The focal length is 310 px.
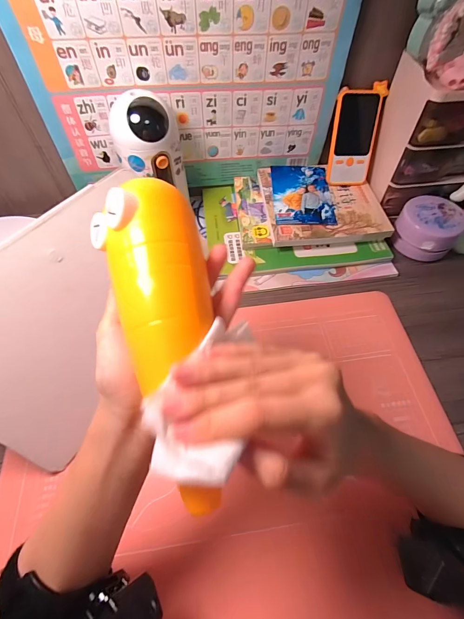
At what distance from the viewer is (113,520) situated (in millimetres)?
195

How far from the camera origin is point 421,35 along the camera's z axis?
0.362m

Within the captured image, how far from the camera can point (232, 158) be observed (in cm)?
48.7

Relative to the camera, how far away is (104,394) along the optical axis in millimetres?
184

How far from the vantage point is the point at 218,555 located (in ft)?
0.888

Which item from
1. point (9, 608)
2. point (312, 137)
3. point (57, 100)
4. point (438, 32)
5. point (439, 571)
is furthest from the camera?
point (312, 137)

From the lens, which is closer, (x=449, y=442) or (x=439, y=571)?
(x=439, y=571)

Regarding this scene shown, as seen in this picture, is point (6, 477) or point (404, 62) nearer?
point (6, 477)

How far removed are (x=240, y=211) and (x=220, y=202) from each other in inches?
2.05

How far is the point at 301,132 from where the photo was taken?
45.8 centimetres

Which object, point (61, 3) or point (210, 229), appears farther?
point (210, 229)

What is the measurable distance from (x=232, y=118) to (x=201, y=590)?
0.528 meters

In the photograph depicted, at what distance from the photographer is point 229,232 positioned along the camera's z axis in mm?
471

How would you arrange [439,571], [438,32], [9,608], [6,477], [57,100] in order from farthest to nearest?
1. [57,100]
2. [438,32]
3. [6,477]
4. [439,571]
5. [9,608]

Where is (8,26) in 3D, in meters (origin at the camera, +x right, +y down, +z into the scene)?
(-0.237, -0.299, 0.330)

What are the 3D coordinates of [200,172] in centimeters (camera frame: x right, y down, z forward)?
(-5.1, -22.0, 49.9)

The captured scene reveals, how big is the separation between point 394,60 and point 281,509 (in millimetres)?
543

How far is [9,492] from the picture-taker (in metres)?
0.301

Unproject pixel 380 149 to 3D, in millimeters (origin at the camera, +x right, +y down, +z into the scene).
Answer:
(219, -237, 461)

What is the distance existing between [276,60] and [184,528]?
1.696 feet

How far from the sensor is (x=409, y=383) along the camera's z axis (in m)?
0.356

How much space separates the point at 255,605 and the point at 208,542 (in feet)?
0.189

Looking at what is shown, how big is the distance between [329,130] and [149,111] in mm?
259
